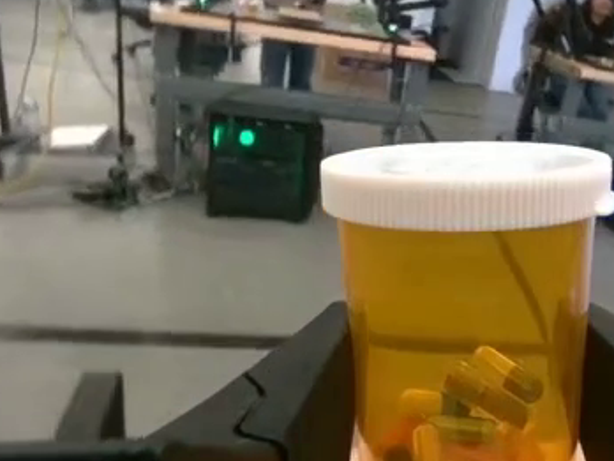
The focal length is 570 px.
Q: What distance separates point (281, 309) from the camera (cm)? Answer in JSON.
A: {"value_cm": 204.8}
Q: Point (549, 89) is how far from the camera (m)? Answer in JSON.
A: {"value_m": 3.234}
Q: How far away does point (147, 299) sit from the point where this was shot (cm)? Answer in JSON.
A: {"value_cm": 205.0}
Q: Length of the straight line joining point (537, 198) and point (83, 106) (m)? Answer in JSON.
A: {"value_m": 3.491}
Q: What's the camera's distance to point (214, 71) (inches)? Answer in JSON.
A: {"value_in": 112.5}
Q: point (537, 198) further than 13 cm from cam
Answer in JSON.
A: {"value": false}
